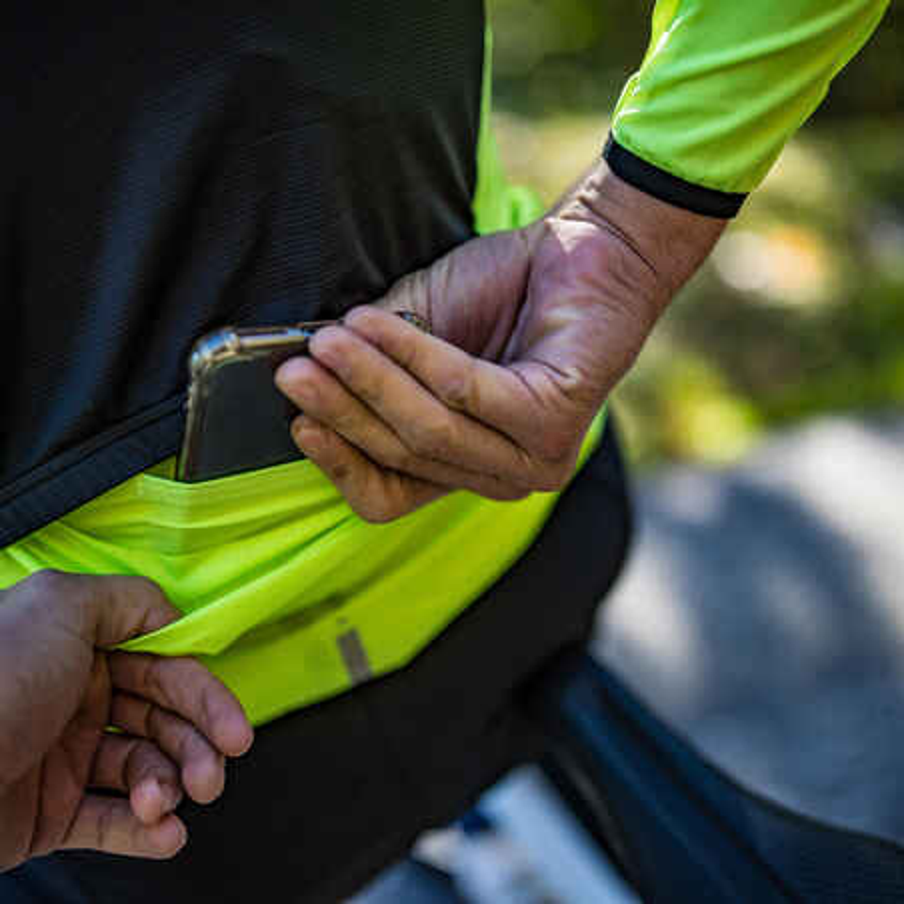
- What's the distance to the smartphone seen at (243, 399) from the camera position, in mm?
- Close to 631 mm.
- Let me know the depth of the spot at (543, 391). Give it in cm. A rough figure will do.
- About 65 cm.
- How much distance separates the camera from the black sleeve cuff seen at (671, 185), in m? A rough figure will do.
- Looks like 0.67 m.
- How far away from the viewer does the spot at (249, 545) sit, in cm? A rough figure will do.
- 68 cm.
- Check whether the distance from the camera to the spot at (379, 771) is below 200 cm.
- yes
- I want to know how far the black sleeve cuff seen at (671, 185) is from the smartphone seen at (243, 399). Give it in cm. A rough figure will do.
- 21 cm or so.
